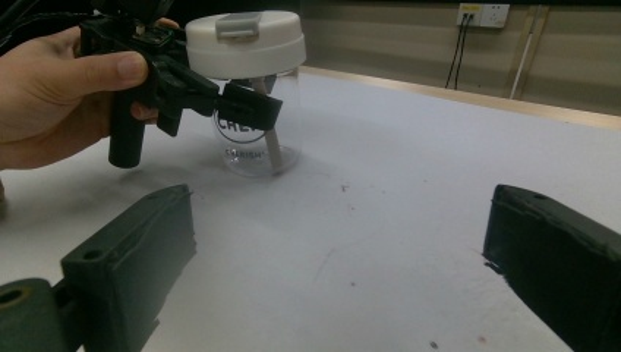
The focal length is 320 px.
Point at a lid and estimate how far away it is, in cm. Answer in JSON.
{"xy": [245, 46], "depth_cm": 19.1}
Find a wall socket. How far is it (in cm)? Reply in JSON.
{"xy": [484, 18], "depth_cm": 123.7}
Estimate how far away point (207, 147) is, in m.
0.31
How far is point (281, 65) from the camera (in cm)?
20.5
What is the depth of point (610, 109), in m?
1.16
